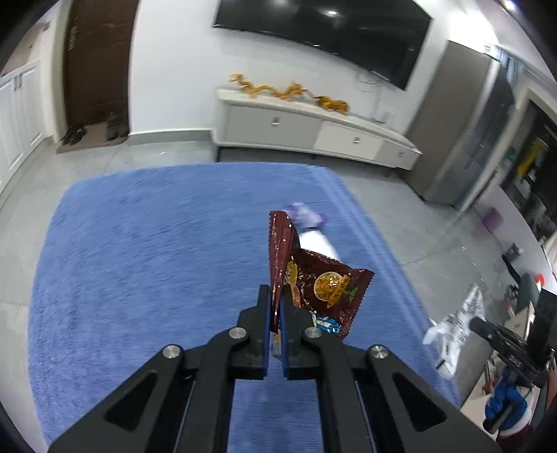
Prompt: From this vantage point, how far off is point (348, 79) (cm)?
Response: 122.1

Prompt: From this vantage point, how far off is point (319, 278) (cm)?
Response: 14.7

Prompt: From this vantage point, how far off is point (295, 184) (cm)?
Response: 40.6

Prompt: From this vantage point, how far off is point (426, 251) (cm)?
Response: 120.8

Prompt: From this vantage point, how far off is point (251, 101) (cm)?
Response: 98.5

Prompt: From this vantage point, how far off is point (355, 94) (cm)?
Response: 133.8

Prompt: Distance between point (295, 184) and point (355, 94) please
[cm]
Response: 149.9

